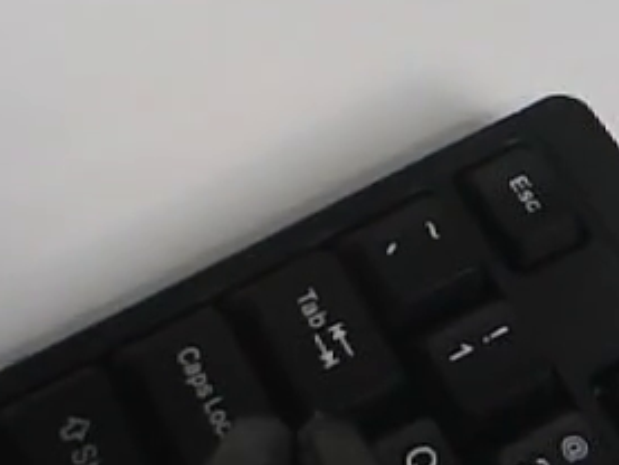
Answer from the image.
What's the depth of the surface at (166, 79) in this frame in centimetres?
20.1 cm
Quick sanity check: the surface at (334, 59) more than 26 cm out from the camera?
no
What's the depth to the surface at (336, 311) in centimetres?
16.1 cm
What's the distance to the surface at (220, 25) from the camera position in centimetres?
20.7 cm
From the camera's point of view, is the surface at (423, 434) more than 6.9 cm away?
yes
